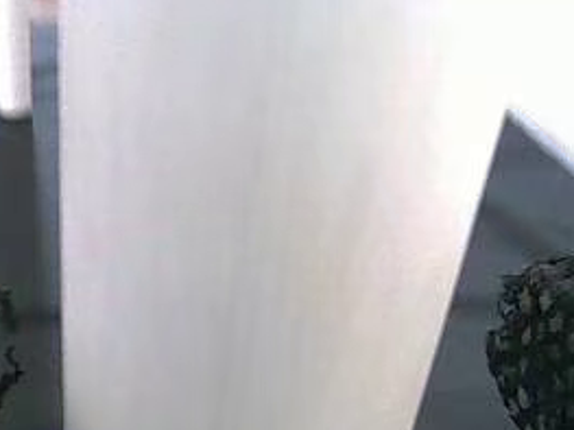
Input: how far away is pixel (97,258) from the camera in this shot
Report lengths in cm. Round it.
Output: 7 cm
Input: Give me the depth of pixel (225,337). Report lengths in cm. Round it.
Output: 7 cm
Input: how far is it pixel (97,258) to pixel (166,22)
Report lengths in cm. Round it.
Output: 2 cm
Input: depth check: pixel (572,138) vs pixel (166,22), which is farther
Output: pixel (572,138)
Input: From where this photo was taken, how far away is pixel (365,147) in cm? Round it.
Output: 7 cm
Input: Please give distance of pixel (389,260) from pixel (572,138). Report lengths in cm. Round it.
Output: 64 cm
